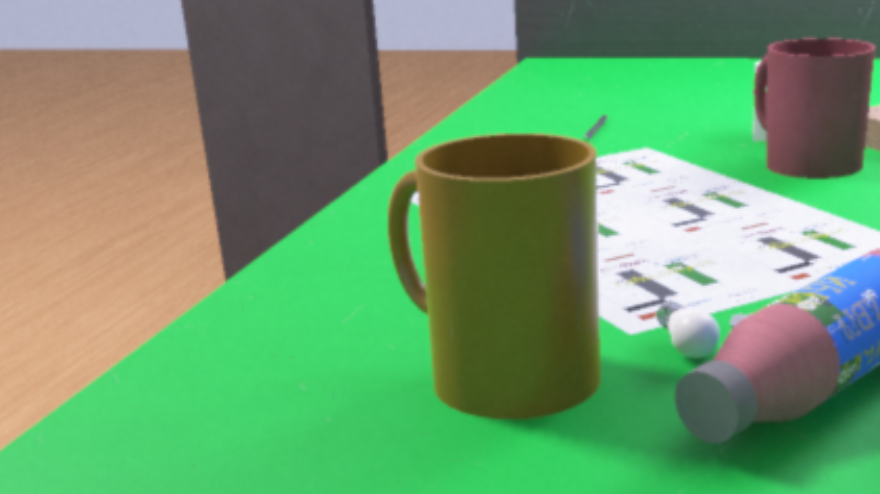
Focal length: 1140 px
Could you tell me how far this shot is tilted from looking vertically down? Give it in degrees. 71 degrees.
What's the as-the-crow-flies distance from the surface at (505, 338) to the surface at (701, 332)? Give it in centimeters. 10.3 cm.
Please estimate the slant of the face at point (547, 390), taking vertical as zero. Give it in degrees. 0 degrees.
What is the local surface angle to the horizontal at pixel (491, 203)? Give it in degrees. 90 degrees.
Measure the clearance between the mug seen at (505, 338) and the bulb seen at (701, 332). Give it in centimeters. 3.7 cm.
